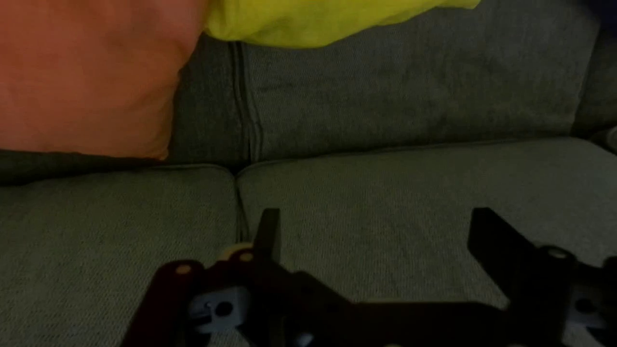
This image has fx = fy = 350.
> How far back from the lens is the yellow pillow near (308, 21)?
31.7 cm.
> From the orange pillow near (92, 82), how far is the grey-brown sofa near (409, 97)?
37.7 cm.
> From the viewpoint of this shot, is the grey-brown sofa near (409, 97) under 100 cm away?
Yes.
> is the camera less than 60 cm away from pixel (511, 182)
Yes.
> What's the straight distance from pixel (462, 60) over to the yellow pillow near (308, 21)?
27.5 cm.
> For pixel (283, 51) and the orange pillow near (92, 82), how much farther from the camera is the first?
13.7 cm.
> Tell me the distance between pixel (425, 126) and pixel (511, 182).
13.4 cm.
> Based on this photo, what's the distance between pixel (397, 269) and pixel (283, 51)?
28.2 cm.
